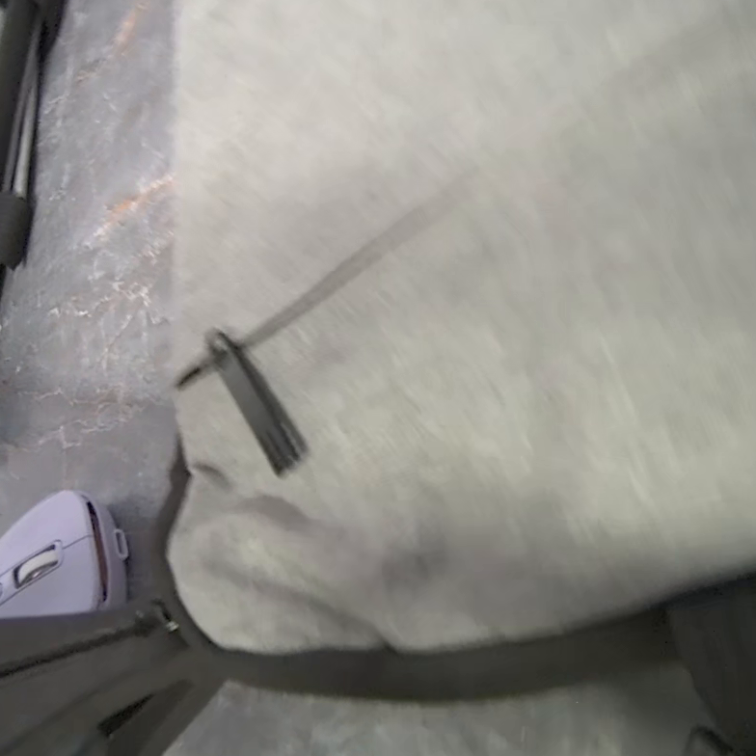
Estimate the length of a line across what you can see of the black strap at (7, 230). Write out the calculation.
True size ≈ 3.7 cm
Opposite edges: (0, 263), (15, 194)
Size in the image = √((15 − 0)² + (263 − 194)²) = 71 px
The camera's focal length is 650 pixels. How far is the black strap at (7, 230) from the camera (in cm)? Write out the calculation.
Depth = focal length × true size ÷ size in the image = 650 × 3.7 ÷ 71 = 33.9 cm
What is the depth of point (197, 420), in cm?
15.4
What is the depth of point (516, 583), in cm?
11.0
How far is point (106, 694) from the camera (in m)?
0.134
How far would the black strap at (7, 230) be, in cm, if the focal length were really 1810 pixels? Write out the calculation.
Depth = focal length × true size ÷ size in the image = 1810 × 3.7 ÷ 71 = 94.3 cm
